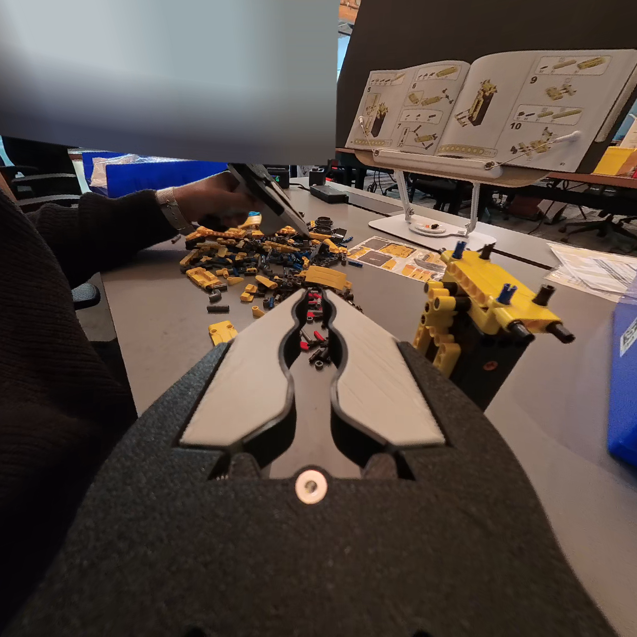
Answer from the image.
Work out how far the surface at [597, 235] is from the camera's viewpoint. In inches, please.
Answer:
about 114.9 in
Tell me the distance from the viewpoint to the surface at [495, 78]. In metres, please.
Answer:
about 0.367 m
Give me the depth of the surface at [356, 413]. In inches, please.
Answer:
about 2.8 in
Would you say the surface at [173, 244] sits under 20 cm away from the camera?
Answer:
no
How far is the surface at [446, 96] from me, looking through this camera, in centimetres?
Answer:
about 41.0 cm
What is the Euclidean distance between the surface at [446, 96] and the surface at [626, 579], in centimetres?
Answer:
about 54.9 cm
